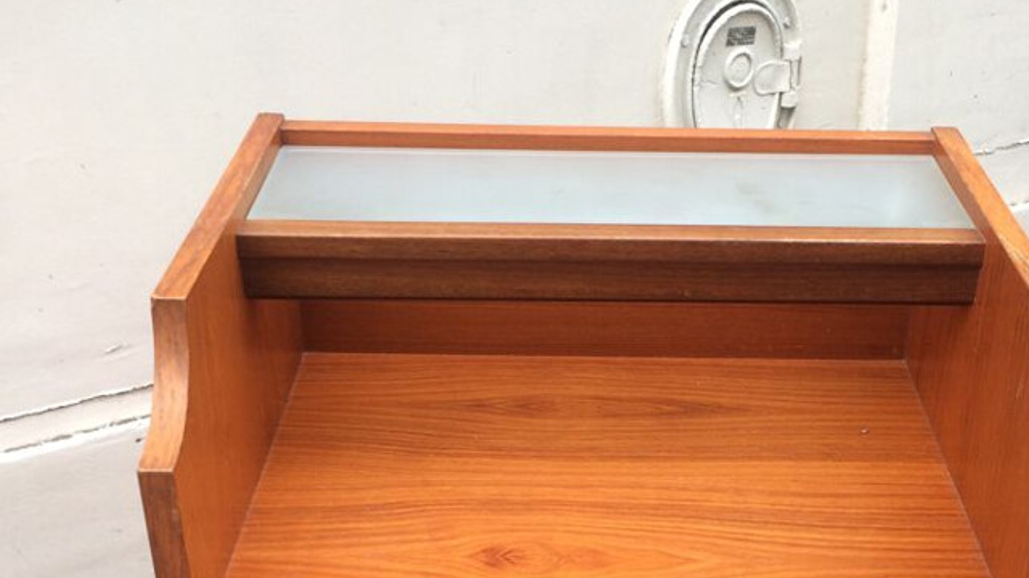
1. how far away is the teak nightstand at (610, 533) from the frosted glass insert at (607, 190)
~0.23 m.
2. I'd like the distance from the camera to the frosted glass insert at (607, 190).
~1.32 m.
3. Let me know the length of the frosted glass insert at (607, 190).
~0.45 m.
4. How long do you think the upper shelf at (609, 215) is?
~0.46 m.
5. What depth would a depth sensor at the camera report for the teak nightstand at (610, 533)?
~1.24 m.
